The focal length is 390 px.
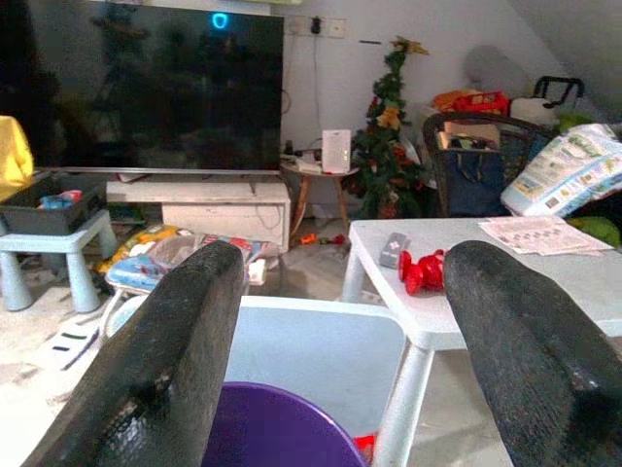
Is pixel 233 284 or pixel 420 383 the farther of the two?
pixel 420 383

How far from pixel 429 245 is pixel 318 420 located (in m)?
0.718

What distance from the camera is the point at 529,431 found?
2.66 inches

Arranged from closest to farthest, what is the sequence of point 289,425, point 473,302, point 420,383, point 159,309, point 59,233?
1. point 159,309
2. point 473,302
3. point 289,425
4. point 420,383
5. point 59,233

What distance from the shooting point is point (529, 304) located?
7.0 cm

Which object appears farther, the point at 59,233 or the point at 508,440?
the point at 59,233

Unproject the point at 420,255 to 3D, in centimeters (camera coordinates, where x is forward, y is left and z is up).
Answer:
(98.7, -27.7, -6.8)

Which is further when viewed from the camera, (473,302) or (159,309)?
(473,302)

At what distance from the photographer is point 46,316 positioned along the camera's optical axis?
1341mm

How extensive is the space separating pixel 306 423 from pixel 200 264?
38.7cm

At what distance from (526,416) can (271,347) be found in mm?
454

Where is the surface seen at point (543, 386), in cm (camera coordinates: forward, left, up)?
(6.3, -3.8, -2.6)

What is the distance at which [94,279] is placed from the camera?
142.9 centimetres

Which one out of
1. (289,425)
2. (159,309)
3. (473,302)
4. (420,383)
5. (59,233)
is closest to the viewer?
(159,309)

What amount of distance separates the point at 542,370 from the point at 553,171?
152.3cm

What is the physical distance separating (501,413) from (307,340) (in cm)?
43.6

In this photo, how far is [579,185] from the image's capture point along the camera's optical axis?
4.147ft

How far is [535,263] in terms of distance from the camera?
3.233ft

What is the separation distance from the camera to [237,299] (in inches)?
3.97

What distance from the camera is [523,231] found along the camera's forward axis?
1.153 metres

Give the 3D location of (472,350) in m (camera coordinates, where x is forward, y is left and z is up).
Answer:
(0.090, -0.037, -0.028)

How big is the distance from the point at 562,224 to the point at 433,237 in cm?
46.3

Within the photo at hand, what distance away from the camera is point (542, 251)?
1.040m
